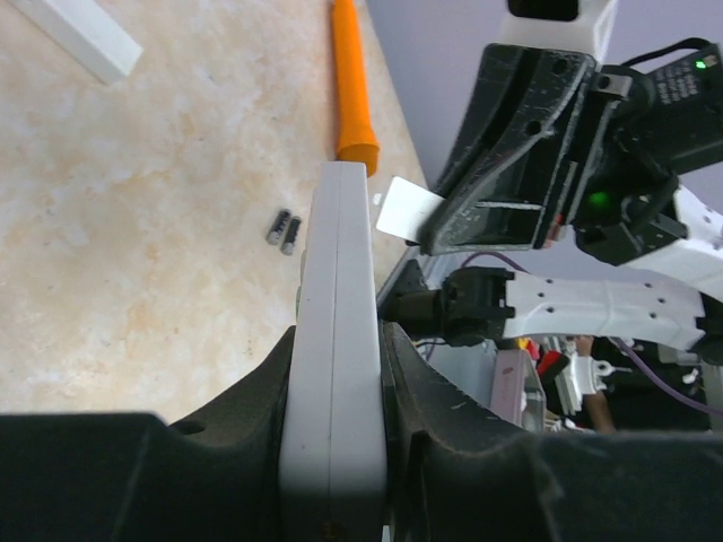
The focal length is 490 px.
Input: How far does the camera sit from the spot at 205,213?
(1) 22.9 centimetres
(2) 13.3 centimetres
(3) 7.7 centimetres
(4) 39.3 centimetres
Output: (4)
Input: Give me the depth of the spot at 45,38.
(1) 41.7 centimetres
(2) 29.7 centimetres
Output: (2)
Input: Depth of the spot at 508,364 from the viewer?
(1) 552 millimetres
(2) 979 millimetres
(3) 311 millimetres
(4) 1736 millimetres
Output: (2)
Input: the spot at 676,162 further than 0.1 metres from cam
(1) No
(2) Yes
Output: (2)
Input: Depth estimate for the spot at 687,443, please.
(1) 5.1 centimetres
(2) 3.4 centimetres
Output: (2)
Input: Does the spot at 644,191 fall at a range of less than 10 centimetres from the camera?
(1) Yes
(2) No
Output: (2)
